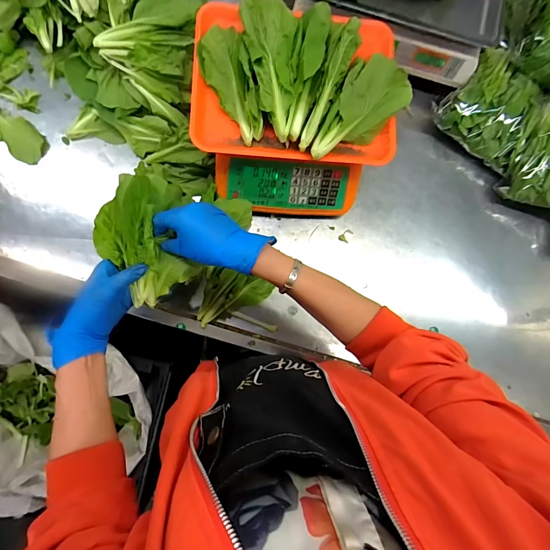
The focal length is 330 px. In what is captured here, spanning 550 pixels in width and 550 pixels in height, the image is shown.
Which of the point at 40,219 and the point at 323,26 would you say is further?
the point at 40,219

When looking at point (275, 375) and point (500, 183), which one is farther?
point (500, 183)

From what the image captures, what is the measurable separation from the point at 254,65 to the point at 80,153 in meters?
0.35

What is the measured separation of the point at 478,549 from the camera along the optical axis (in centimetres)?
17.3

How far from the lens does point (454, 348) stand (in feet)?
1.11

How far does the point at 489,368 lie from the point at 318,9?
25.80 inches

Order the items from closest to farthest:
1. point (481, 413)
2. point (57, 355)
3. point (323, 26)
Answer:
1. point (481, 413)
2. point (57, 355)
3. point (323, 26)

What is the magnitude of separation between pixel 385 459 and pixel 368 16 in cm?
60.3

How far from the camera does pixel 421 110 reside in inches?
25.16

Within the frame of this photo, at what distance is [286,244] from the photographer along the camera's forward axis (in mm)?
581

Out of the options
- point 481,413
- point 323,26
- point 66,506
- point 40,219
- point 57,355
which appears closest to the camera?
point 481,413

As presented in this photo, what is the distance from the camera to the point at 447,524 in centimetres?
18.5

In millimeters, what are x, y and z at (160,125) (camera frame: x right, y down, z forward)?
(-194, -253, 557)

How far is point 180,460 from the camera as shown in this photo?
25.9 cm

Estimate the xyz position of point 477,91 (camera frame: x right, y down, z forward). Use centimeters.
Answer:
(35.9, -32.6, 58.3)

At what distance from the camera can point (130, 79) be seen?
0.54 meters

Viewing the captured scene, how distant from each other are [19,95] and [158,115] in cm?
25.0

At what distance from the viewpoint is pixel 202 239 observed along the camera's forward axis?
376 mm

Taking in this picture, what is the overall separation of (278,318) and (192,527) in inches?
15.19

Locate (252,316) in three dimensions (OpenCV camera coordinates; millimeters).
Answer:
(-40, 71, 567)

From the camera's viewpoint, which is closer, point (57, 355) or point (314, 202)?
point (57, 355)

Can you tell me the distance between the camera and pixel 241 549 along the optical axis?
0.599 ft

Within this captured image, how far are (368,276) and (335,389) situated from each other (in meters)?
0.30
